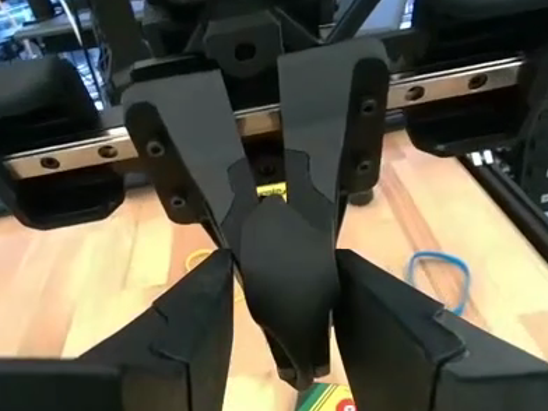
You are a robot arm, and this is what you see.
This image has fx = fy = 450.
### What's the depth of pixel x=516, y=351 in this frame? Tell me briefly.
About 65mm.

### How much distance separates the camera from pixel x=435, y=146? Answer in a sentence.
The depth is 165mm.

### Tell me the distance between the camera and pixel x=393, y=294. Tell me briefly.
Approximately 82mm.

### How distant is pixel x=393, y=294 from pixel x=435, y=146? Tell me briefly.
Somewhere around 98mm.

